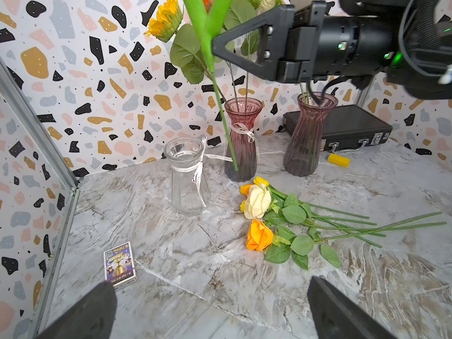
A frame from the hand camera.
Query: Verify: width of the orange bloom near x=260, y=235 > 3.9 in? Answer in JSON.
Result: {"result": false}
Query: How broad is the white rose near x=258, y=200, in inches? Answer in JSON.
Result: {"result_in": 2.2}
